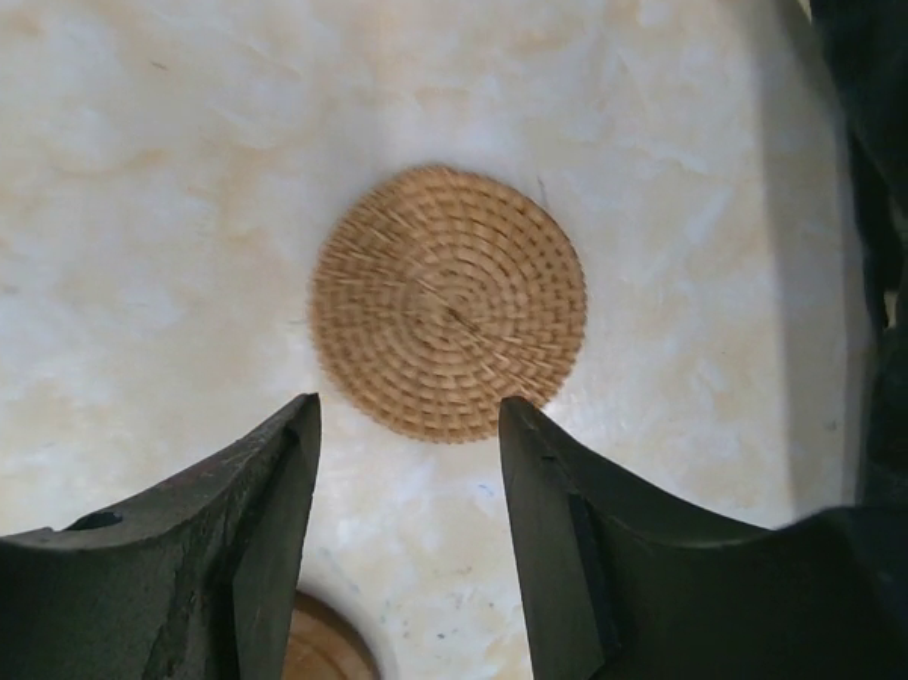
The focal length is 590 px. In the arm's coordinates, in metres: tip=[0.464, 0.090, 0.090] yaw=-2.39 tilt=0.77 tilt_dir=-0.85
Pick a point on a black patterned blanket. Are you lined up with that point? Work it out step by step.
Black patterned blanket: at (878, 182)
Spot straight below the gripper: (405, 358)
Gap right in the picture ~ 0.165 m
Gap up in the picture ~ 0.065 m
Picture right, in the arm's axes = (cos(yaw), sin(yaw)) = (cos(-2.39), sin(-2.39)) = (-0.731, -0.683)
Picture up, in the arm's axes = (-sin(yaw), cos(yaw)) = (0.683, -0.731)
Move = gap right * picture right + gap up * picture up = 0.165 * (-0.731, -0.683) + 0.065 * (0.683, -0.731) = (-0.076, -0.160) m
Goal = tip + move = (0.464, 0.090) + (-0.076, -0.160) = (0.388, -0.070) m
Length of the move = sqrt((-0.076)**2 + (-0.160)**2) = 0.177 m
Lined up (within 0.02 m)? 0.177 >= 0.02, so no
